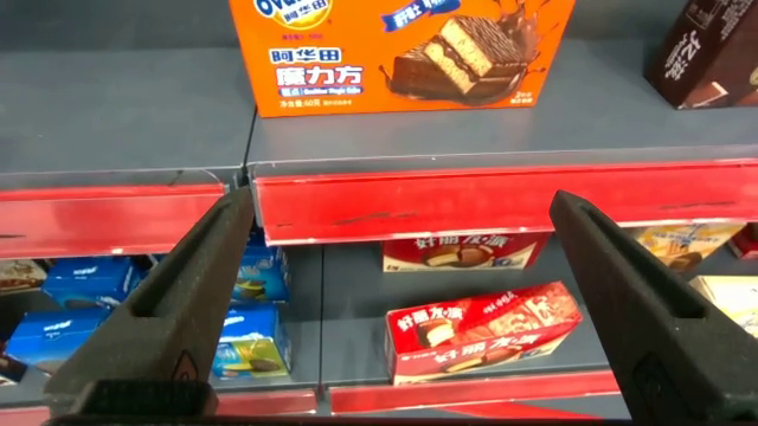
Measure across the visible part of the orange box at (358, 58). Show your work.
True size ≈ 17.2 cm
Edges: (244, 58), (552, 58)
Size in pixels = 552 − 244 = 308 px
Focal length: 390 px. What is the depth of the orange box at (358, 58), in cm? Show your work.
Depth = focal length × true size / size in pixels = 390 × 17.2 / 308 = 21.8 cm
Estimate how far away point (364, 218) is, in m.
0.22
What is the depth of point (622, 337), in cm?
8.8
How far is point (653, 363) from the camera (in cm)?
7.8
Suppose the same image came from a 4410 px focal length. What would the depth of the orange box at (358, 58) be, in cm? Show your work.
Depth = focal length × true size / size in pixels = 4410 × 17.2 / 308 = 246.3 cm
